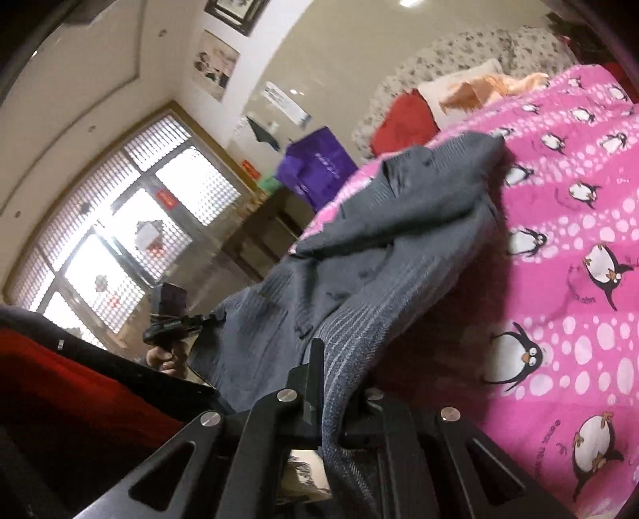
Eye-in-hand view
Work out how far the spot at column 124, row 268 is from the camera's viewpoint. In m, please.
2.0 meters from the camera.
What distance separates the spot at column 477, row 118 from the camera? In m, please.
The camera is 0.4 meters from the spot at column 477, row 118.
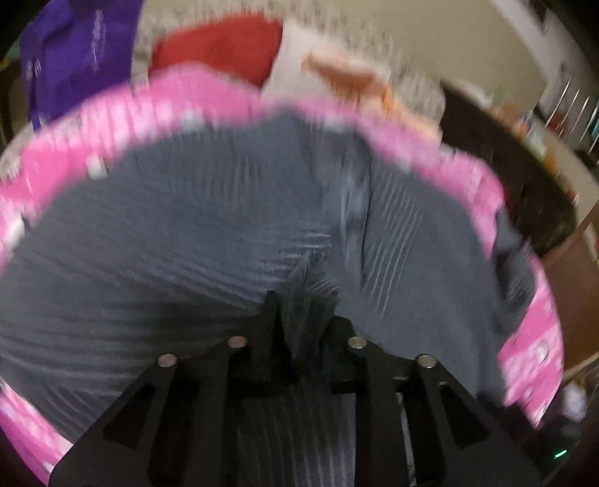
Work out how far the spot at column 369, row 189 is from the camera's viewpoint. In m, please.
0.2 meters from the camera.
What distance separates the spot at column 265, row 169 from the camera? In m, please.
The camera is 0.2 meters from the spot at column 265, row 169.
